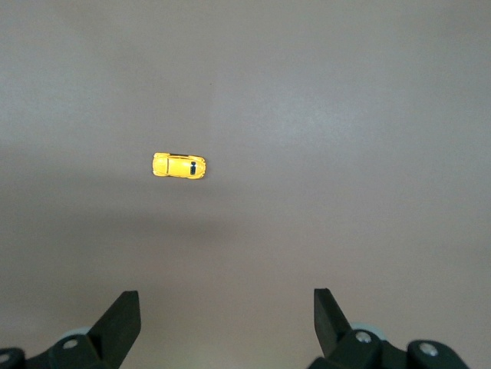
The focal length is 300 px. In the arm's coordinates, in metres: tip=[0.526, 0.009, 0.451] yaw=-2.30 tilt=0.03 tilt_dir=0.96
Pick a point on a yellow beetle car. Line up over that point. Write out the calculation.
Yellow beetle car: at (189, 167)
Where the gripper would land: (247, 188)
Offset right in the picture ≈ -0.110 m
Offset up in the picture ≈ 0.047 m
Picture right, in the arm's axes = (cos(yaw), sin(yaw)) = (cos(-2.30), sin(-2.30)) = (-0.666, -0.746)
Picture up, in the arm's axes = (-sin(yaw), cos(yaw)) = (0.746, -0.666)
Move = offset right · picture right + offset up · picture up = -0.110 · (-0.666, -0.746) + 0.047 · (0.746, -0.666) = (0.108, 0.051) m
Target = tip + move = (0.526, 0.009) + (0.108, 0.051) = (0.634, 0.060) m
Distance to move = √(0.108² + 0.051²) = 0.119 m
Lined up before moving (within 0.02 m)? 0.119 ≥ 0.02, so no
